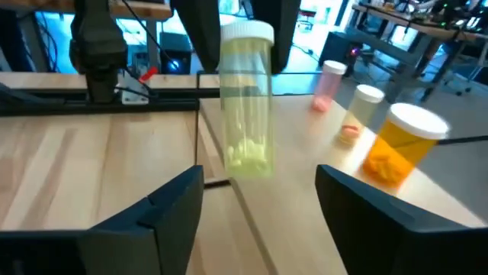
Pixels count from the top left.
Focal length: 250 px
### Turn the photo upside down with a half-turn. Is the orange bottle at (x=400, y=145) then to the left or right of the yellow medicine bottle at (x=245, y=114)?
left

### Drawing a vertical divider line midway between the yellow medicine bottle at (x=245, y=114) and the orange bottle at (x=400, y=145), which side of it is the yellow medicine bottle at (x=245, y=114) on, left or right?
left

